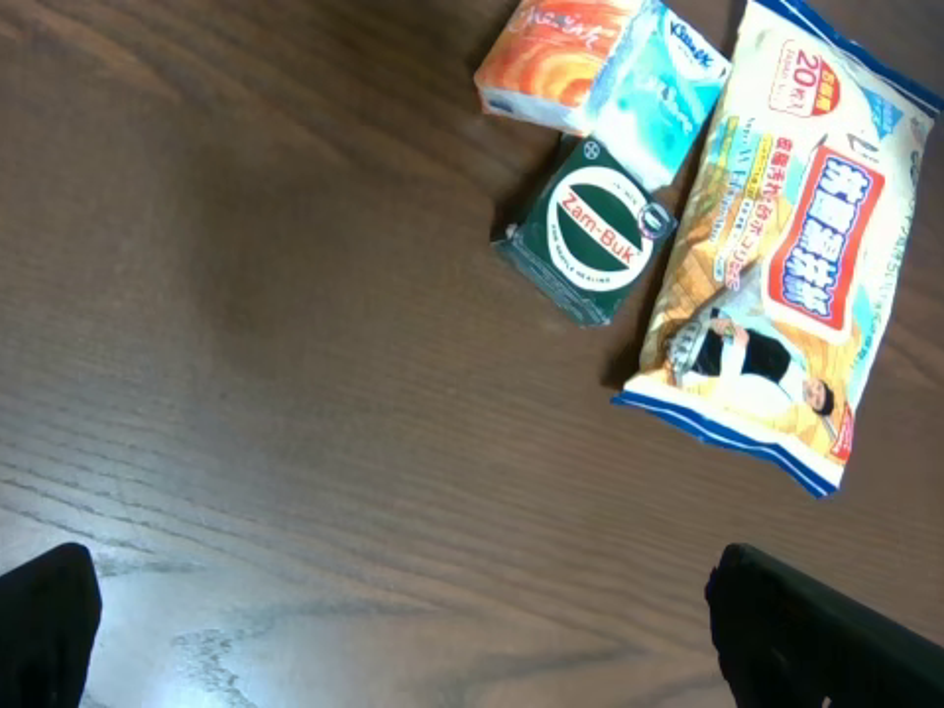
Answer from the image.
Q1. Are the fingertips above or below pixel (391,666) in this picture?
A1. above

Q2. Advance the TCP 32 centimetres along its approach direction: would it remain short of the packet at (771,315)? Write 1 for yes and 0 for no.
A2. 0

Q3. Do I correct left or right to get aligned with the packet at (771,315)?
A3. right

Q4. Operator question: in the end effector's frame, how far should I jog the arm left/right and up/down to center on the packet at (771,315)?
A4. right by 17.3 centimetres, down by 4.0 centimetres

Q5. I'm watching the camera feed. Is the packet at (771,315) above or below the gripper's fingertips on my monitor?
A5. above

